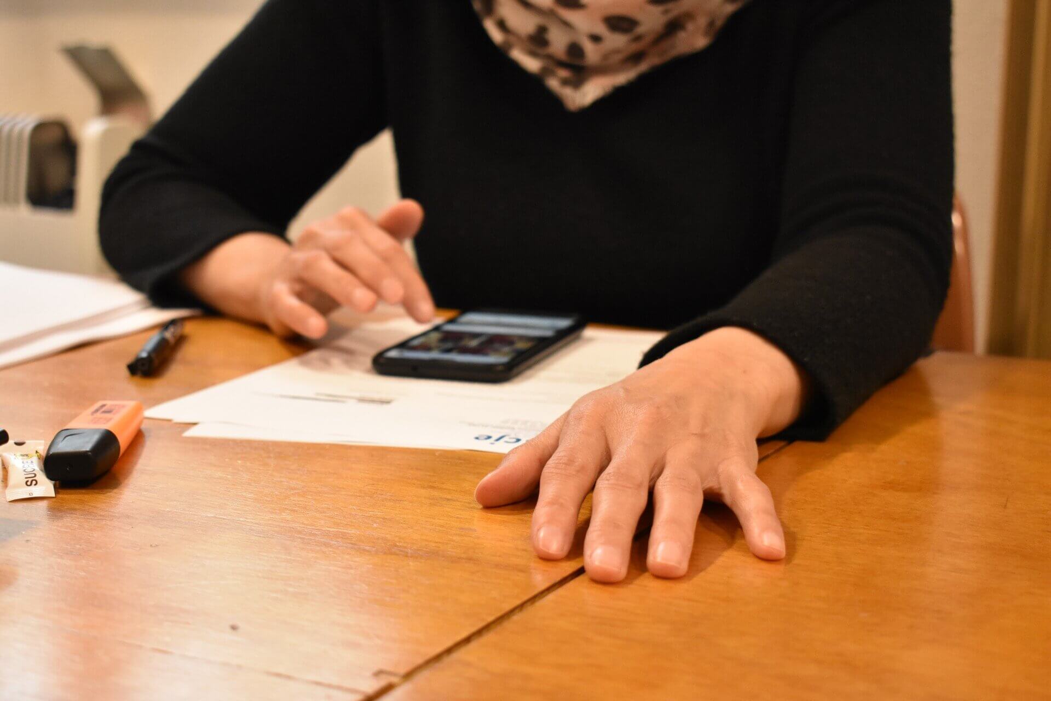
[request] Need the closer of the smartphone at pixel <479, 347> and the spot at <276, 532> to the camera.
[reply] I'd say the spot at <276, 532>.
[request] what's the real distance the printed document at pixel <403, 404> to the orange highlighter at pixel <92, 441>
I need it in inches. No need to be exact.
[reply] Just about 7 in.
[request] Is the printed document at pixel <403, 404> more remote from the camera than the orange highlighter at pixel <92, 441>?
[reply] yes
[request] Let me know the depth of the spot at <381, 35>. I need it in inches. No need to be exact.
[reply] 48 in from the camera.
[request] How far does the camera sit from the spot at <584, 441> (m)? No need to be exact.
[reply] 0.72 m or so.
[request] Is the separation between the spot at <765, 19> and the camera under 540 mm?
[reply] no
